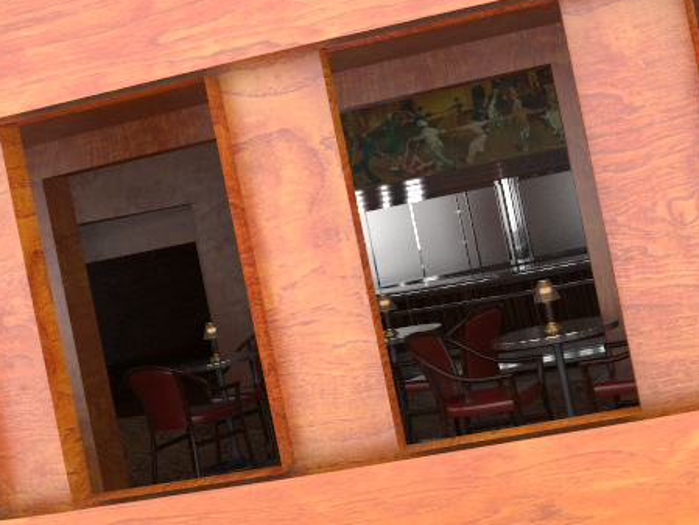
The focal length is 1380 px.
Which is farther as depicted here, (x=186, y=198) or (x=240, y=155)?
(x=186, y=198)

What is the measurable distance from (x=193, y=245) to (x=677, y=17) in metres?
25.7

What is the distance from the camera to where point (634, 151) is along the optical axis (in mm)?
4791

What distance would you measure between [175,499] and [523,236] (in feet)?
39.9

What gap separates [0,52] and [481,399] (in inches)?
122

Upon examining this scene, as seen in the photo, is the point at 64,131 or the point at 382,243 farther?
the point at 382,243

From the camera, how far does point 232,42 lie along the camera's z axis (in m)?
4.78

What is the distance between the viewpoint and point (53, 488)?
5.34 metres

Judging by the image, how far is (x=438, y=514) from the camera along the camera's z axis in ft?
15.6

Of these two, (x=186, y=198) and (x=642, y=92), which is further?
(x=186, y=198)

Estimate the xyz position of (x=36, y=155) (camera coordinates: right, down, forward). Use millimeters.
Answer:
(-1844, -633, 8080)

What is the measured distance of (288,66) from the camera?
497 centimetres

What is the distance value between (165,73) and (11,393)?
4.73 feet

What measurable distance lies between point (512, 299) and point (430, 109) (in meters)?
3.52

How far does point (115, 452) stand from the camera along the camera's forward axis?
831 centimetres

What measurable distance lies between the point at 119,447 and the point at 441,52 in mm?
3093

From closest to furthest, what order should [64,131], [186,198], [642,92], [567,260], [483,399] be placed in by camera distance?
[642,92], [483,399], [64,131], [567,260], [186,198]

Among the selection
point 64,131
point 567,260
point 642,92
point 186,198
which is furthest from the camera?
point 186,198

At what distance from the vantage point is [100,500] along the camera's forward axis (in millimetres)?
5283

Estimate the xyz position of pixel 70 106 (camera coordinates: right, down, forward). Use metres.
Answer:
(-1.05, -0.59, 5.19)

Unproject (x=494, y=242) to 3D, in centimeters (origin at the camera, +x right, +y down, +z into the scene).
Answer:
(177, -25, 1694)

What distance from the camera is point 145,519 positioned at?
16.4 feet

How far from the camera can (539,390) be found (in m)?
7.05
